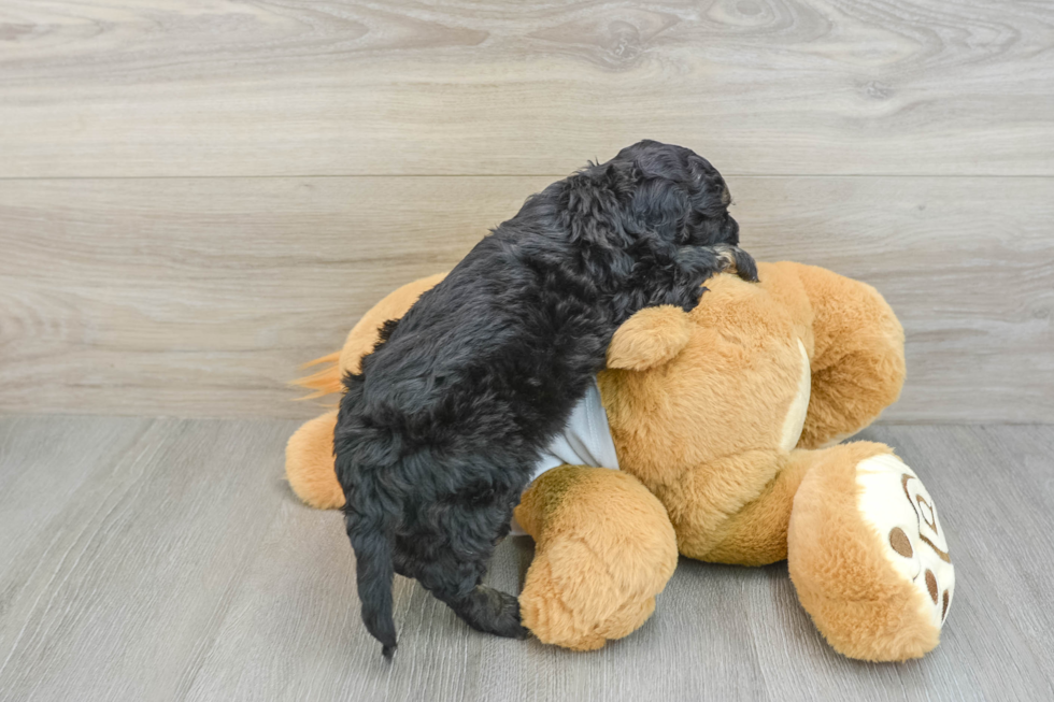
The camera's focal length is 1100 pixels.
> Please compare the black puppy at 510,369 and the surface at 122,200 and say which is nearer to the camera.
The black puppy at 510,369.
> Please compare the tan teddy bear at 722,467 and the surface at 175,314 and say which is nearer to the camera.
The tan teddy bear at 722,467.
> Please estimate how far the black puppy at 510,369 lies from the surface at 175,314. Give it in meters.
0.395m.
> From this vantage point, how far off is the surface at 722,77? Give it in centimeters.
78.2cm.
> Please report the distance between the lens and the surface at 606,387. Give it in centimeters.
67.5cm.
